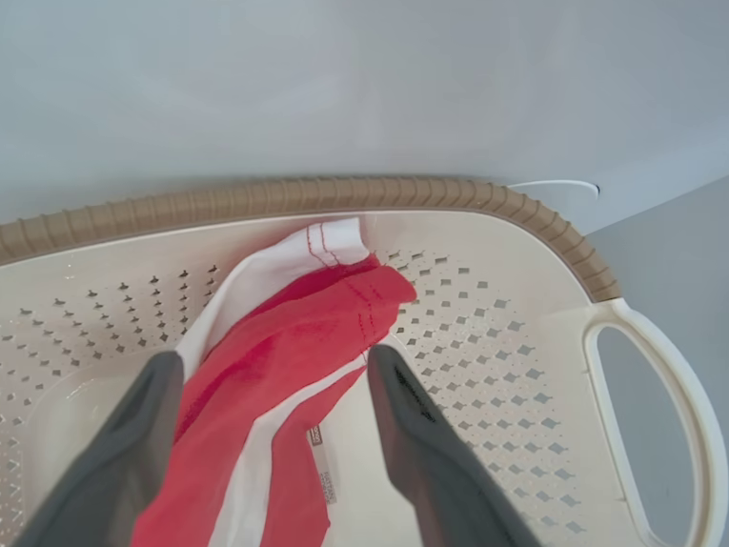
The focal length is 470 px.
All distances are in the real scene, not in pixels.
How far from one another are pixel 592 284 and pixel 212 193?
15.0 cm

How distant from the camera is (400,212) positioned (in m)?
0.186

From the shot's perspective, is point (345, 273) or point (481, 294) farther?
point (481, 294)

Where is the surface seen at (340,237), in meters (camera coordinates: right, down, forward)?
(-0.009, -0.013, 0.175)

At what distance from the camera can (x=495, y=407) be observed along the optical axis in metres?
0.253

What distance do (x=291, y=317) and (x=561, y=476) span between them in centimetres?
15.2

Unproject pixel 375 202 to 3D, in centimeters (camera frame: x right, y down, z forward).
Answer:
(0.4, -2.7, 18.1)

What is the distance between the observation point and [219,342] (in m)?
0.166

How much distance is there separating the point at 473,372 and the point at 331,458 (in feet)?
0.329

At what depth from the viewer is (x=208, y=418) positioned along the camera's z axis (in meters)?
0.152

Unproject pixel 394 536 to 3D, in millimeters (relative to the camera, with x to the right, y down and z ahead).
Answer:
(18, 160, 281)

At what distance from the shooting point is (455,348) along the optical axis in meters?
0.264

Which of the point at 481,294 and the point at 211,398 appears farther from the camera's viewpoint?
the point at 481,294

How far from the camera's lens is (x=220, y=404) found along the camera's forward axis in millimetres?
154

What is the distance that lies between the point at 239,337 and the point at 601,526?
0.575 ft

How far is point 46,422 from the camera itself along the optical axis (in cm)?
22.1

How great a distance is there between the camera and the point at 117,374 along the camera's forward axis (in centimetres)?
24.3

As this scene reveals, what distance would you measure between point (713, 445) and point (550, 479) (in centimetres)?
7.6

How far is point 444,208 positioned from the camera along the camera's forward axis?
19.1 cm

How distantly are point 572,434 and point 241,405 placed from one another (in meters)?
0.150

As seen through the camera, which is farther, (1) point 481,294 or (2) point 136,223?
(1) point 481,294
